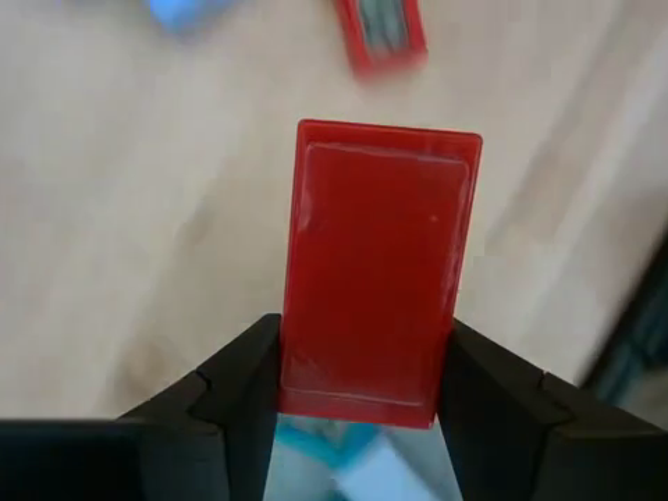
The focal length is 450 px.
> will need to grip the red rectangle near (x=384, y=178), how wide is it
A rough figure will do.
3 cm.
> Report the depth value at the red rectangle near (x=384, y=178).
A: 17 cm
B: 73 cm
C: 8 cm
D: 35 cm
C
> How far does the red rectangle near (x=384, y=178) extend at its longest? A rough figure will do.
6 cm.
